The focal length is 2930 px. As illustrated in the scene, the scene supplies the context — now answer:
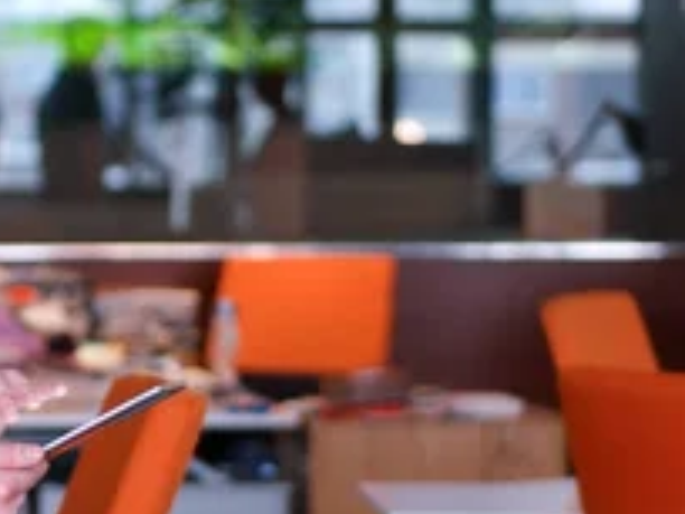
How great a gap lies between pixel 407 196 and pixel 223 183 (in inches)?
29.5

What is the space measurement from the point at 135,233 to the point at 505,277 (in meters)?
2.08

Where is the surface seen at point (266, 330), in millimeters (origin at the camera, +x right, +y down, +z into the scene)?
(-237, 233, 9238)

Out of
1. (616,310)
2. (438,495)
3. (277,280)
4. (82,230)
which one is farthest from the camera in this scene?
(82,230)

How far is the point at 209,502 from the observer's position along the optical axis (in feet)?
23.1

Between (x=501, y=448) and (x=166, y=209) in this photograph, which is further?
(x=166, y=209)

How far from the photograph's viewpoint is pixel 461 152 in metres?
11.4

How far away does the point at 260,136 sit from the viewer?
11695mm

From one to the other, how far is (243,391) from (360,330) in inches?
51.0

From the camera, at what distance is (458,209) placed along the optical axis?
11.2m

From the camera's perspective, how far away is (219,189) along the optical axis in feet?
37.8

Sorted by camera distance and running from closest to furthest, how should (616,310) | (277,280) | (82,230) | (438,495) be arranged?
(438,495), (616,310), (277,280), (82,230)

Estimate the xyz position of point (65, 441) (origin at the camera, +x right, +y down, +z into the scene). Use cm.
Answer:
(-22, 15, 235)

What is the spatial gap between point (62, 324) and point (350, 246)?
274cm

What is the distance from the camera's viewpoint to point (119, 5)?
1185cm

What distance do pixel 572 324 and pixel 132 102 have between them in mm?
4920

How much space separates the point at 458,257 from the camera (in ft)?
32.5

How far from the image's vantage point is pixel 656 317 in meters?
9.76

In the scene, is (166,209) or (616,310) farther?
(166,209)

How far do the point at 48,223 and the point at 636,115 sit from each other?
229 cm

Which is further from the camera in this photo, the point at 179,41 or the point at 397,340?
the point at 179,41

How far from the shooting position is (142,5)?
11.8m

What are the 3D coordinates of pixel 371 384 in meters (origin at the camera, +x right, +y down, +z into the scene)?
(0.08, 0.35, 8.08)
